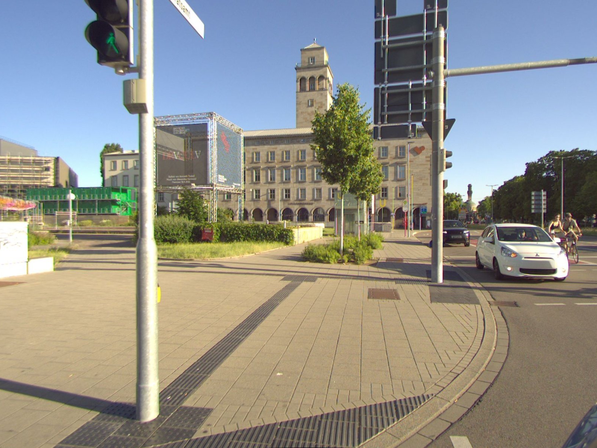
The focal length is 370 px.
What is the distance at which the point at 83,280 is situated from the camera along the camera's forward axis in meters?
9.16

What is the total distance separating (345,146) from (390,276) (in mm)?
5224

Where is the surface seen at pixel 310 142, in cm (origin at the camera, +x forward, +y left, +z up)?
(1302, -43, 277)

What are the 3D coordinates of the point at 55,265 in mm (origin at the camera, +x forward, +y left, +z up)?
(12885, 8256, -1351)

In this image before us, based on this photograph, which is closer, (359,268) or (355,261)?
(359,268)

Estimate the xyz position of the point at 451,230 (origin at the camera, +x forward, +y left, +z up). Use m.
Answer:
(22.91, -9.62, -0.38)

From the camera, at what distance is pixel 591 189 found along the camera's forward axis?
65731mm

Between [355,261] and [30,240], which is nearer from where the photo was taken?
[355,261]

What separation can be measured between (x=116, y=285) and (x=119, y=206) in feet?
255

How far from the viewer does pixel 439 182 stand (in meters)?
9.21

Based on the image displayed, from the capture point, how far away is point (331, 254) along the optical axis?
12991mm

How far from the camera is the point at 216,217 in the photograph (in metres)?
26.3

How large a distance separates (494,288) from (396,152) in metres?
71.7

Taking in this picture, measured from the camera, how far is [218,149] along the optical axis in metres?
26.7

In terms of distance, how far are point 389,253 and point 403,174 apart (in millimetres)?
63979

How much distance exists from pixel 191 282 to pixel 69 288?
8.26 feet

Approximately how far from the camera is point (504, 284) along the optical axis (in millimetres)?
8802

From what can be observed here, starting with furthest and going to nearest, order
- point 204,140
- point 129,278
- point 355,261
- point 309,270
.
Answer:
1. point 204,140
2. point 355,261
3. point 309,270
4. point 129,278

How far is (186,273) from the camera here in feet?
33.8

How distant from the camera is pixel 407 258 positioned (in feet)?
46.6

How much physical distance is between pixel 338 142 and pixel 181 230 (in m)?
12.0

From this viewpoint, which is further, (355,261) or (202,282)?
(355,261)

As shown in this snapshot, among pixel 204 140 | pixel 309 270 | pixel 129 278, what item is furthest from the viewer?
pixel 204 140
